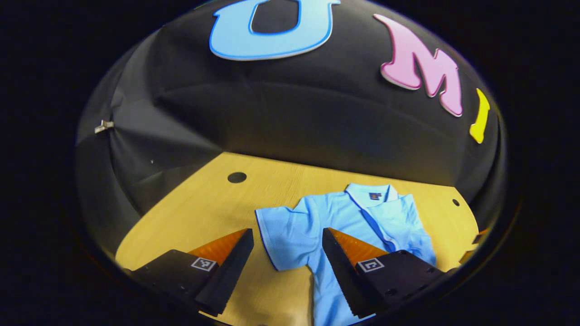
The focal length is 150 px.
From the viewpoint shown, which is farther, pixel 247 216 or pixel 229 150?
pixel 229 150

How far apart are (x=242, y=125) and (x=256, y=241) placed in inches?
12.62

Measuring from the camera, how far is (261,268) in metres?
0.164

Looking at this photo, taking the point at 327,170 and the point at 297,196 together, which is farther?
the point at 327,170

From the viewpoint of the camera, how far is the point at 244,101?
310mm

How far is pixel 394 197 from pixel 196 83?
642 mm

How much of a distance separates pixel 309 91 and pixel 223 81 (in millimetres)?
208

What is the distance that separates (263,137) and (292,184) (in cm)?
16.9

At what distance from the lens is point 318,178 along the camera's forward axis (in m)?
0.388

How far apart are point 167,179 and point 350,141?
62.3 centimetres

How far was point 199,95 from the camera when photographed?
291mm

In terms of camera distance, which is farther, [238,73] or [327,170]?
[327,170]

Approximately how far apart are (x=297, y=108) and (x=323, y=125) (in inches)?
3.03

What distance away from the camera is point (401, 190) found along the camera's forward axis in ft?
1.156

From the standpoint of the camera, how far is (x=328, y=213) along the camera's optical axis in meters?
0.287

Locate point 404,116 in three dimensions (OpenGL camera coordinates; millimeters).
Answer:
(270, 138, -257)

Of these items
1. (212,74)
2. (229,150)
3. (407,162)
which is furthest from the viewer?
(229,150)

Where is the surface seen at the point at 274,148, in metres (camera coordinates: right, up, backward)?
(-0.053, 0.058, -0.418)

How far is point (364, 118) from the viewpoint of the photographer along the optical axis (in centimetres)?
29.4

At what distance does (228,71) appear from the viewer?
244mm

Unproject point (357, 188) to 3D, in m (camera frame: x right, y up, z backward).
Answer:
(0.170, -0.067, -0.360)

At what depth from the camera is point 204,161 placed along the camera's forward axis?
1.493 ft

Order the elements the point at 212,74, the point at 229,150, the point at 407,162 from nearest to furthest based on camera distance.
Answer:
the point at 212,74 → the point at 407,162 → the point at 229,150
